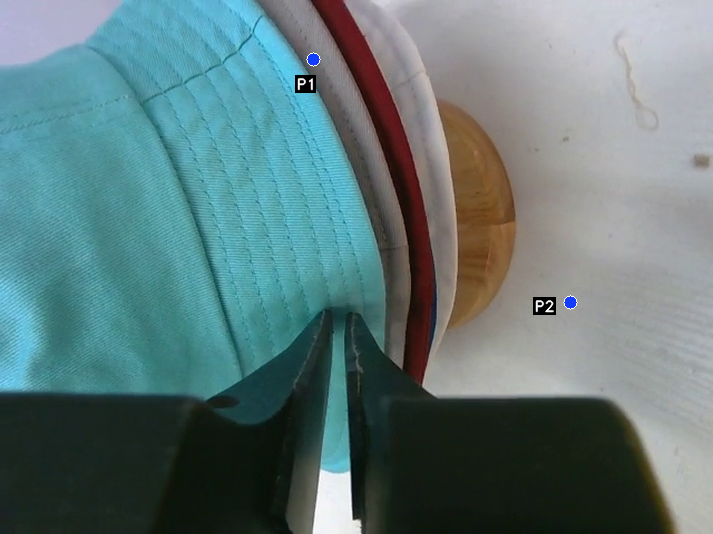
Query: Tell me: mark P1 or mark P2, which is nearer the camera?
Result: Mark P1.
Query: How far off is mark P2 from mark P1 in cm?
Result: 17.2 centimetres.
